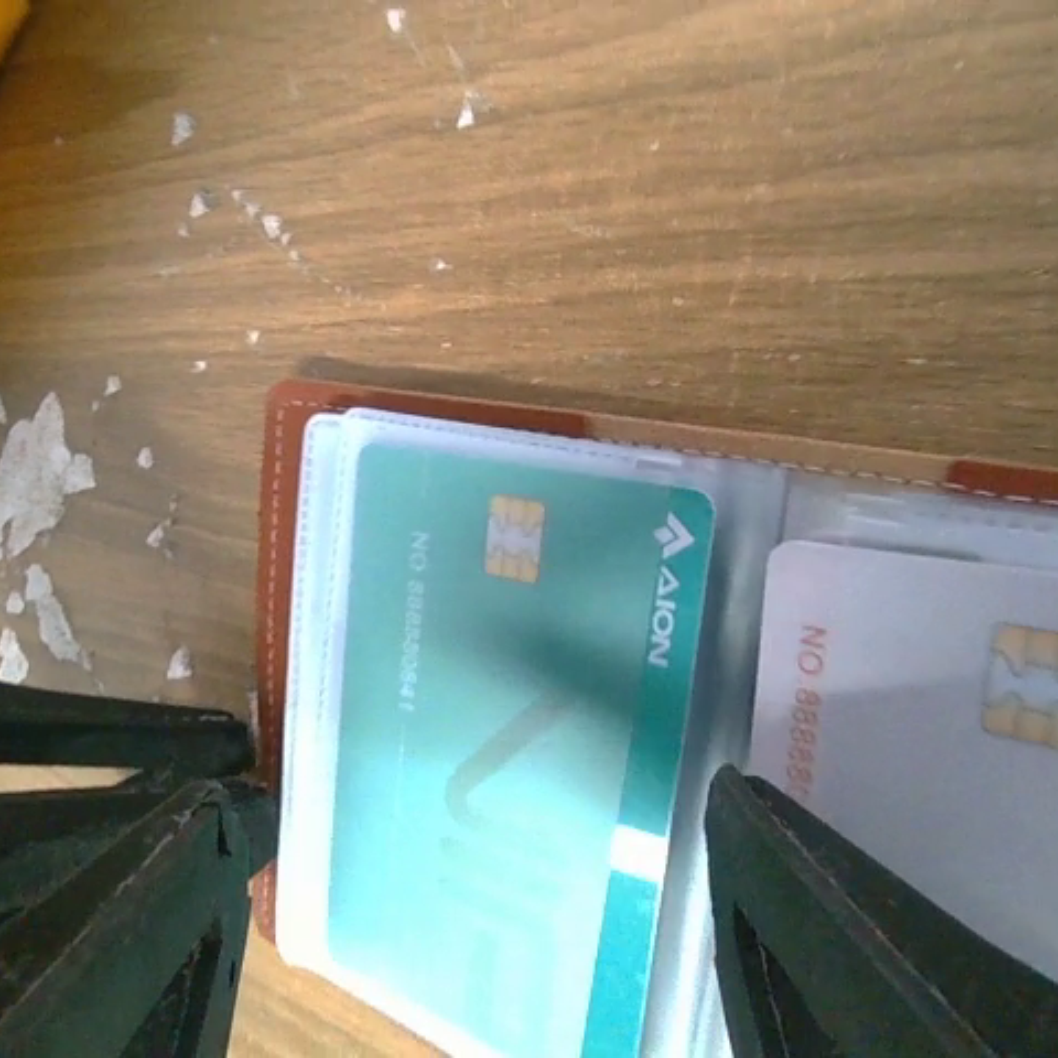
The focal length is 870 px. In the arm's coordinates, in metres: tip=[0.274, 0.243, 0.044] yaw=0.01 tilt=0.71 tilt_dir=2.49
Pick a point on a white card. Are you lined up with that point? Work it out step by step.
White card: at (966, 715)
Spot straight below the gripper: (567, 775)
Offset right in the image ≈ 0.045 m
Offset up in the image ≈ 0.015 m
Image right, in the arm's axes = (cos(yaw), sin(yaw)) = (cos(0.01), sin(0.01)) = (1.000, 0.010)
Image up, in the arm's axes = (-sin(yaw), cos(yaw)) = (-0.010, 1.000)
Move = offset right · image right + offset up · image up = 0.045 · (1.000, 0.010) + 0.015 · (-0.010, 1.000) = (0.045, 0.015) m
New position = tip + move = (0.274, 0.243) + (0.045, 0.015) = (0.319, 0.258) m
Distance to move = √(0.045² + 0.015²) = 0.047 m
Lined up (within 0.02 m)? 0.047 ≥ 0.02, so no
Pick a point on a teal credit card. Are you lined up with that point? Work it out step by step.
Teal credit card: at (525, 600)
Spot straight below the gripper: (567, 775)
Offset right in the image ≈ -0.006 m
Offset up in the image ≈ 0.022 m
Image right, in the arm's axes = (cos(yaw), sin(yaw)) = (cos(0.01), sin(0.01)) = (1.000, 0.010)
Image up, in the arm's axes = (-sin(yaw), cos(yaw)) = (-0.010, 1.000)
Move = offset right · image right + offset up · image up = -0.006 · (1.000, 0.010) + 0.022 · (-0.010, 1.000) = (-0.006, 0.022) m
New position = tip + move = (0.274, 0.243) + (-0.006, 0.022) = (0.268, 0.265) m
Distance to move = √((-0.006)² + 0.022²) = 0.023 m
Lined up (within 0.02 m)? 0.023 ≥ 0.02, so no
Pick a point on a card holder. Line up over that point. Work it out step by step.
Card holder: at (774, 486)
Spot straight below the gripper: (567, 775)
Offset right in the image ≈ 0.025 m
Offset up in the image ≈ 0.038 m
Image right, in the arm's axes = (cos(yaw), sin(yaw)) = (cos(0.01), sin(0.01)) = (1.000, 0.010)
Image up, in the arm's axes = (-sin(yaw), cos(yaw)) = (-0.010, 1.000)
Move = offset right · image right + offset up · image up = 0.025 · (1.000, 0.010) + 0.038 · (-0.010, 1.000) = (0.025, 0.038) m
New position = tip + move = (0.274, 0.243) + (0.025, 0.038) = (0.299, 0.281) m
Distance to move = √(0.025² + 0.038²) = 0.045 m
Lined up to begin with (within 0.02 m)? 0.045 ≥ 0.02, so no
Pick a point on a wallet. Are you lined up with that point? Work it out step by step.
Wallet: at (933, 633)
Spot straight below the gripper: (567, 775)
Offset right in the image ≈ 0.042 m
Offset up in the image ≈ 0.023 m
Image right, in the arm's axes = (cos(yaw), sin(yaw)) = (cos(0.01), sin(0.01)) = (1.000, 0.010)
Image up, in the arm's axes = (-sin(yaw), cos(yaw)) = (-0.010, 1.000)
Move = offset right · image right + offset up · image up = 0.042 · (1.000, 0.010) + 0.023 · (-0.010, 1.000) = (0.042, 0.023) m
New position = tip + move = (0.274, 0.243) + (0.042, 0.023) = (0.316, 0.266) m
Distance to move = √(0.042² + 0.023²) = 0.048 m
Lined up (within 0.02 m)? 0.048 ≥ 0.02, so no
